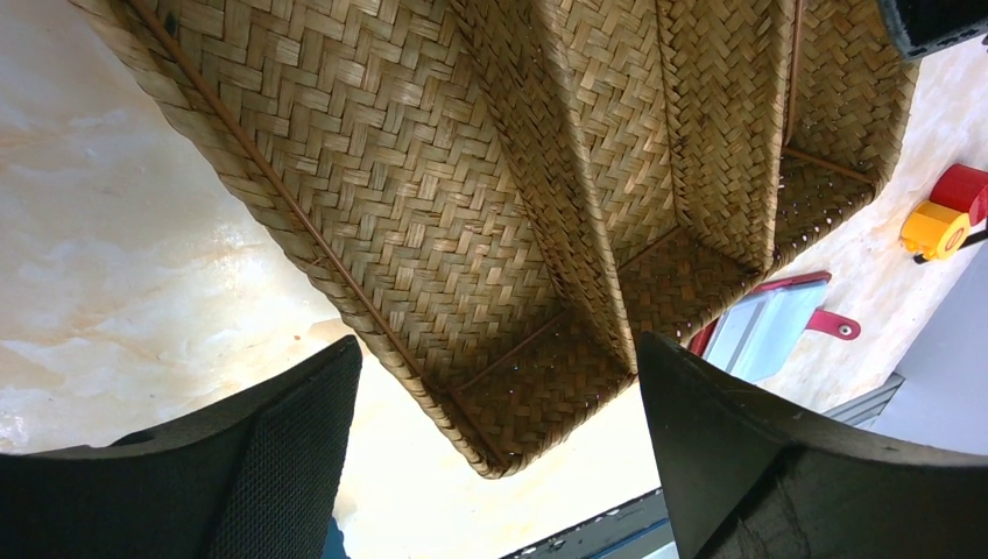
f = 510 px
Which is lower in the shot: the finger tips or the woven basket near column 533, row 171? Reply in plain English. The finger tips are lower in the shot.
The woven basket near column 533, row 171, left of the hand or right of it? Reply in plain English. Right, judging by the image.
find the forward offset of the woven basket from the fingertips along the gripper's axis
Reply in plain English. 2.8 inches.
